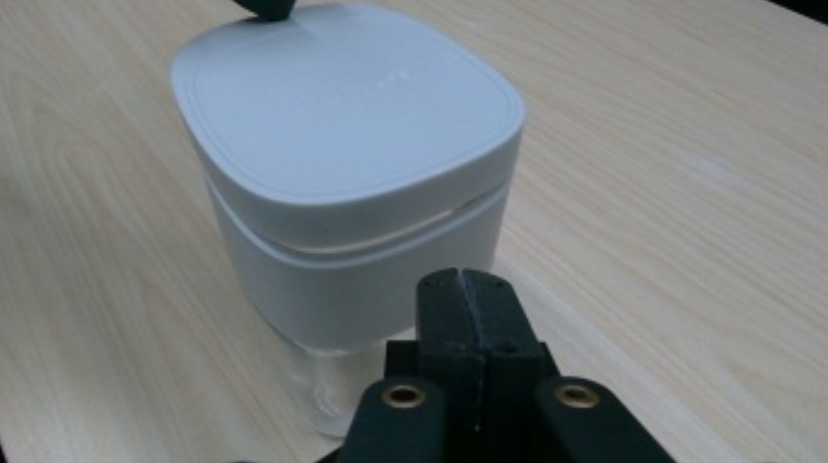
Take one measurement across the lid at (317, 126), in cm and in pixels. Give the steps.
Actual size ≈ 7.4 cm
Opposite edges: (203, 162), (494, 72)
Size in pixels = √((494 - 203)² + (162 - 72)²) = 305 px
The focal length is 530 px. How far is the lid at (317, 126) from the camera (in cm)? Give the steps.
Depth = focal length · actual size / size in pixels = 530 · 7.4 / 305 = 12.9 cm
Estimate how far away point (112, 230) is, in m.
0.247
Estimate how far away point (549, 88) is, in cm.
34.2
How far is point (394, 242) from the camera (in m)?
0.117
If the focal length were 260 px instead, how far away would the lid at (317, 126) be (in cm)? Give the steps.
Depth = focal length · actual size / size in pixels = 260 · 7.4 / 305 = 6.3 cm
